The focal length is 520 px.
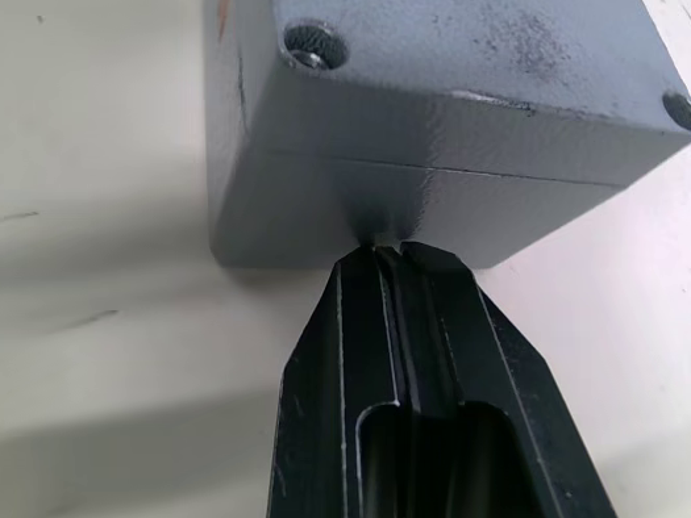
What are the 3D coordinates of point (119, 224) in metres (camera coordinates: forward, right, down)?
(0.098, -0.043, -0.007)

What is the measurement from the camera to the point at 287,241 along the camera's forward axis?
9.3 cm

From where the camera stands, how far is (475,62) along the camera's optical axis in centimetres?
6.8

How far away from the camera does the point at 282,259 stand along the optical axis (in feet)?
0.331

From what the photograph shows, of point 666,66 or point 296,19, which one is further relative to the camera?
point 666,66

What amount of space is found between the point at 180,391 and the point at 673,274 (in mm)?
139

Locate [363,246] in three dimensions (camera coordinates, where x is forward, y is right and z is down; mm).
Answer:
(96, 3, -2)

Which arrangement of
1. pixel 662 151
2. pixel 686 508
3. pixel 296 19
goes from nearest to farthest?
pixel 296 19
pixel 662 151
pixel 686 508

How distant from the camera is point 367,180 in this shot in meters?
0.077

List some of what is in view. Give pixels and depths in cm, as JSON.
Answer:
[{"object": "screw", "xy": [312, 55], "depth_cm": 5.8}]

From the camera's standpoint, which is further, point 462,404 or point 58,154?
point 58,154

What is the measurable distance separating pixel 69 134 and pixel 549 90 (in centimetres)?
8.7

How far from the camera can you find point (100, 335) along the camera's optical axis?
0.296ft

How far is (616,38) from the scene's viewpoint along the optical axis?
8.3 centimetres

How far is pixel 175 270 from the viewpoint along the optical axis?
9.8 centimetres

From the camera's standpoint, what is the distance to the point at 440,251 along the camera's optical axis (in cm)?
9.3

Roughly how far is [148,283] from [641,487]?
0.116m

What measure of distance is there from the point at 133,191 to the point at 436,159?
0.060m
